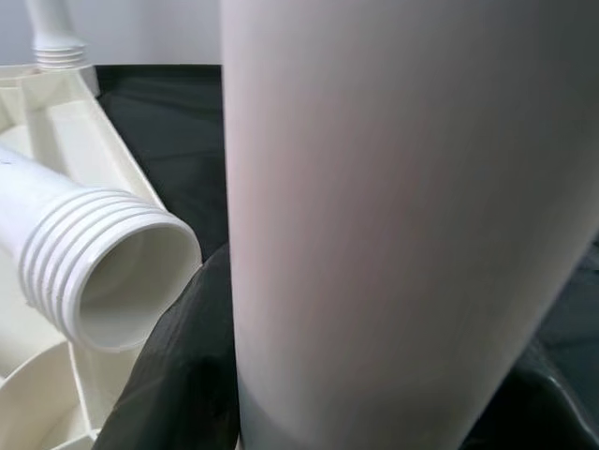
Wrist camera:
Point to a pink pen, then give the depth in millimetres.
I can't find the pink pen in this picture.

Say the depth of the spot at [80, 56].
467 mm

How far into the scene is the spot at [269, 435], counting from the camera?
59 mm

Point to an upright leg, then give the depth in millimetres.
[393, 188], 46 mm

